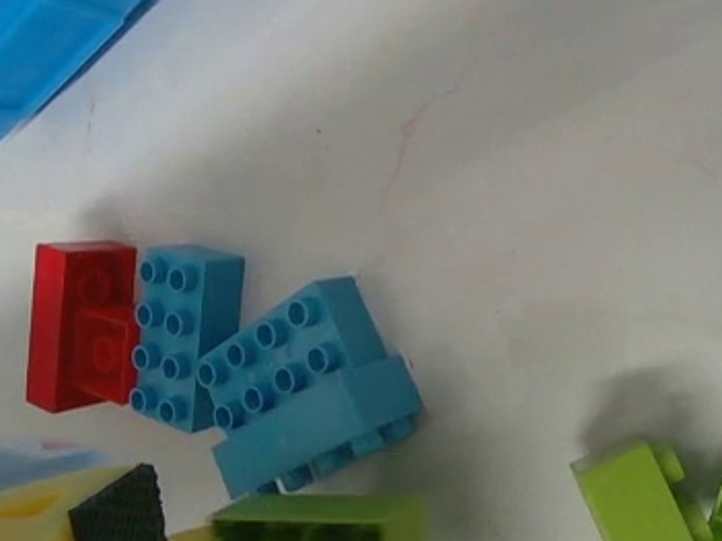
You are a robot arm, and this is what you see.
**Question:** If the camera turned toward the blue lego at pixel 188,311 and badly overshot, from which edge of the view would the blue lego at pixel 188,311 leave, left or right?
**Answer:** right

**Question:** With a dark bar growing down from the image's top, would the blue brick at pixel 352,414 stay uncovered longer than the blue lego at pixel 188,311?
**Answer:** yes

**Question:** From the camera's view, which side of the blue brick at pixel 352,414 should you push, right or left, to slide it toward the blue lego at pixel 188,311?
**Answer:** right

**Question:** If detections are sorted by top-left-origin y in descending order, which comes first, the blue brick at pixel 352,414 or the blue lego at pixel 188,311?
**Answer:** the blue brick

